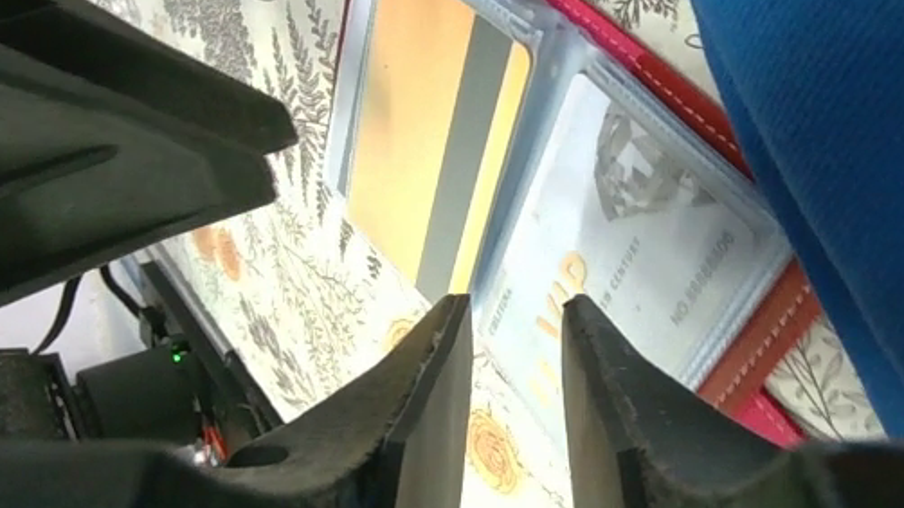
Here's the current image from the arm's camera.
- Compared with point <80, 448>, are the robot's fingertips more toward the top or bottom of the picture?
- Top.
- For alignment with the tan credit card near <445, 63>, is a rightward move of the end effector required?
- No.
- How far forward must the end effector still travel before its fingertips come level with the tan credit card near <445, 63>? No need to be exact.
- Roughly 0.07 metres.
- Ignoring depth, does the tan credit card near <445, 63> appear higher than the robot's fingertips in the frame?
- Yes.
